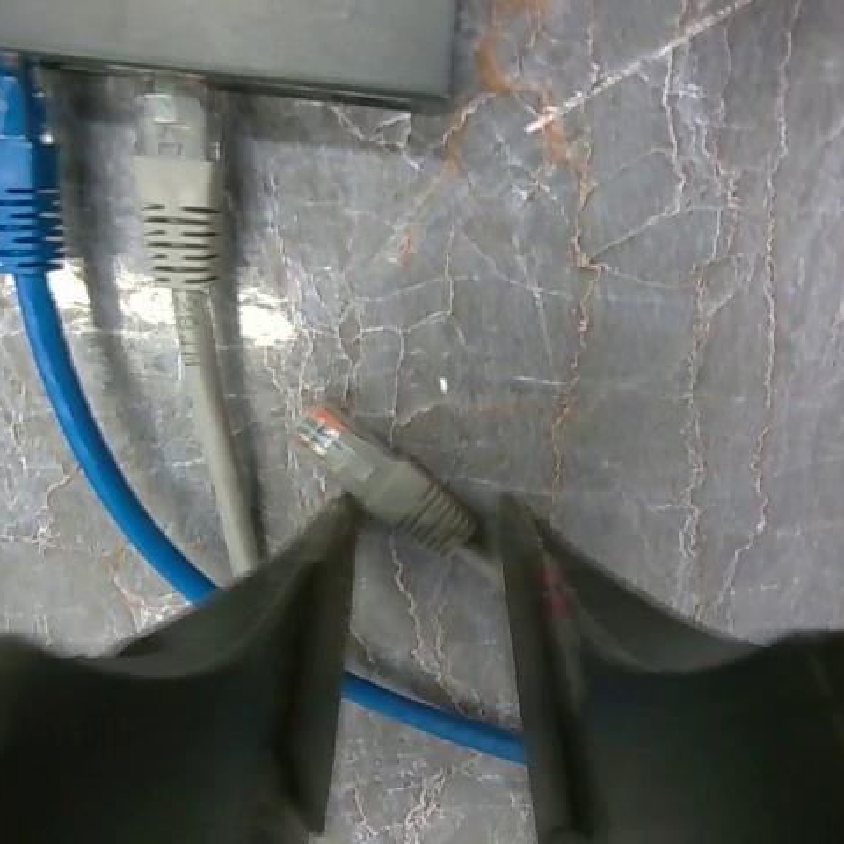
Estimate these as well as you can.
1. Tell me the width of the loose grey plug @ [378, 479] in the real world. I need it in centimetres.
1.4 centimetres
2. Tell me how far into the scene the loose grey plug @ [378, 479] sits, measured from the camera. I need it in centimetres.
14.3 centimetres
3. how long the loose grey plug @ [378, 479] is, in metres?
0.046 metres
